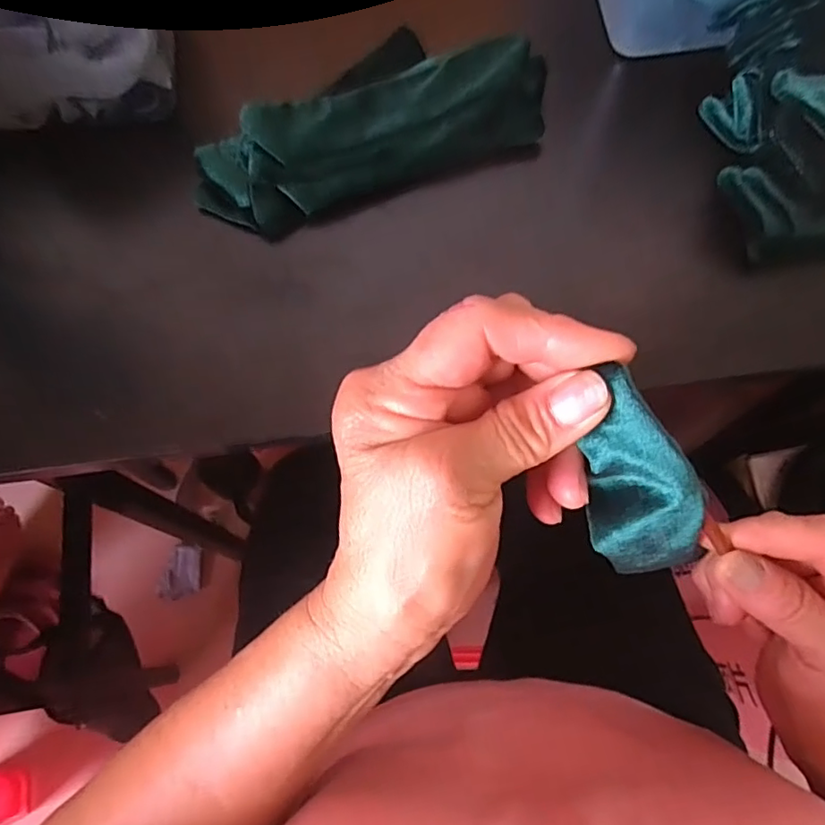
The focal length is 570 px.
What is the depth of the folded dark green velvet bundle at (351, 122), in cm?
35.2
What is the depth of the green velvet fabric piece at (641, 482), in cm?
21.1
